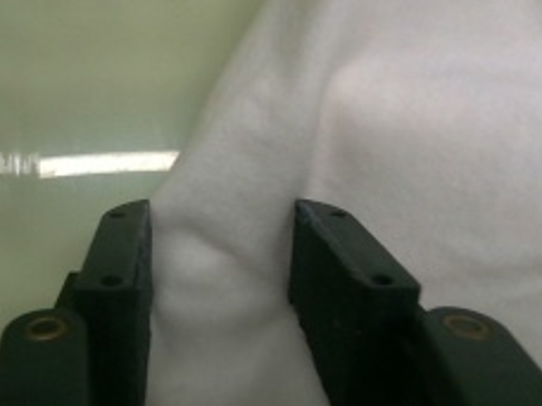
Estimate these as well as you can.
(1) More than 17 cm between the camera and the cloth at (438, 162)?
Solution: nope
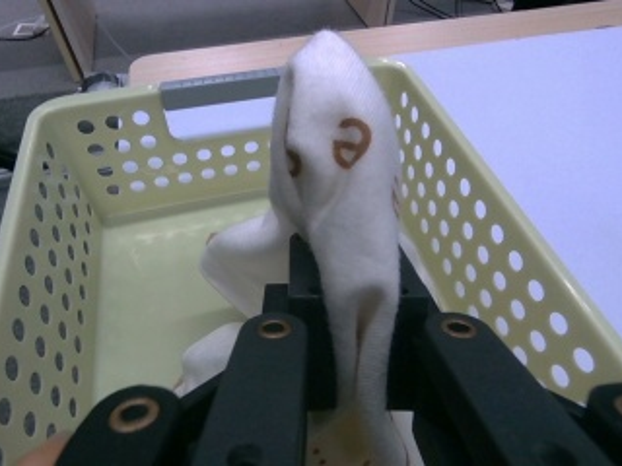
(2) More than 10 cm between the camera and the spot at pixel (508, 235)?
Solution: yep
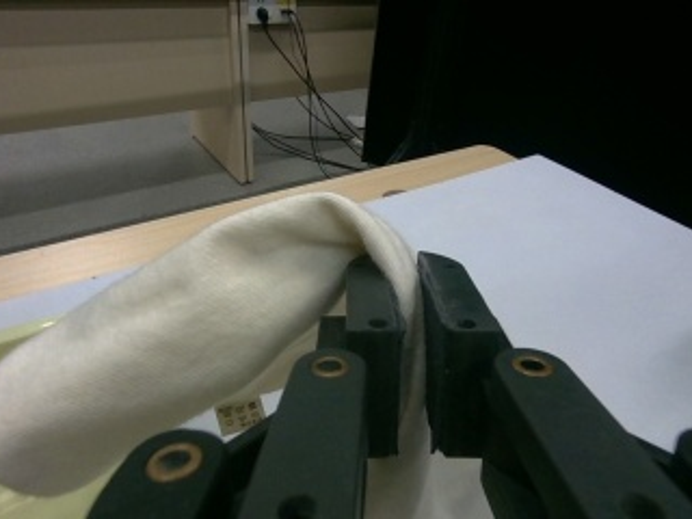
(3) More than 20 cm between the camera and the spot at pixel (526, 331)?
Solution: yep
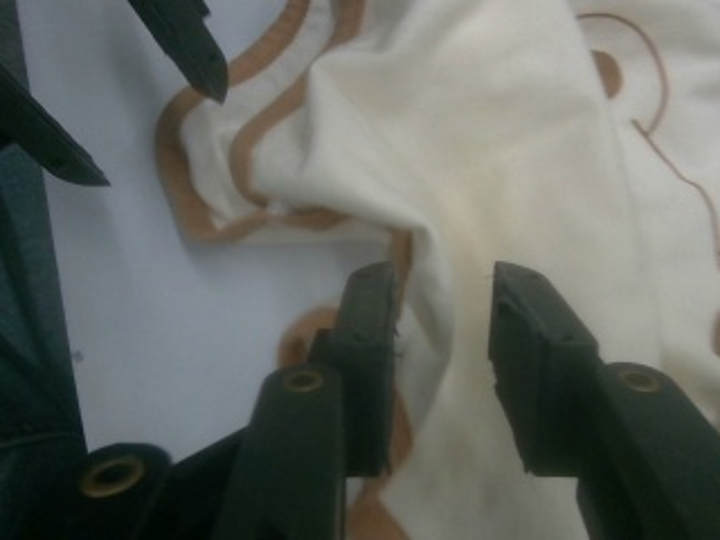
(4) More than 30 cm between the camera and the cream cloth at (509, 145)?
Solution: nope
